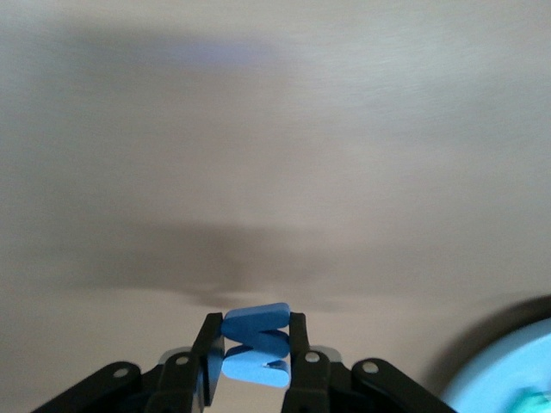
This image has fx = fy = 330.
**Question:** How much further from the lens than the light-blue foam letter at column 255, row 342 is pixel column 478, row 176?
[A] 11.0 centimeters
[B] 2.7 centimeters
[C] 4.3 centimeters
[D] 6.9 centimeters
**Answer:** C

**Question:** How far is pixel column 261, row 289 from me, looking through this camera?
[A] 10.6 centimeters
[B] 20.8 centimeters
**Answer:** B

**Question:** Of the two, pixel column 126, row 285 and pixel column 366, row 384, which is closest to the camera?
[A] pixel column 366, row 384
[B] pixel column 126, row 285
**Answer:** A

